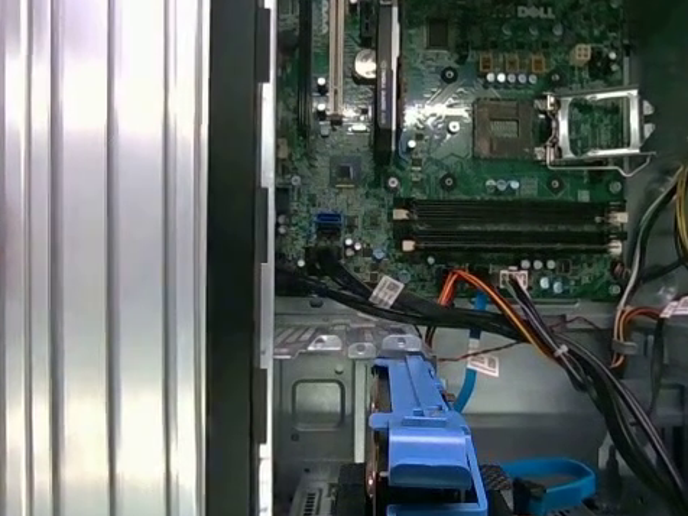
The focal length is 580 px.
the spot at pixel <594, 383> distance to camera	33 centimeters
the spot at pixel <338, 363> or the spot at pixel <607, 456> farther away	The spot at pixel <338, 363>
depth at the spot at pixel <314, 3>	40 centimeters
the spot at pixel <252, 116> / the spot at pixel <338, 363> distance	22 centimeters
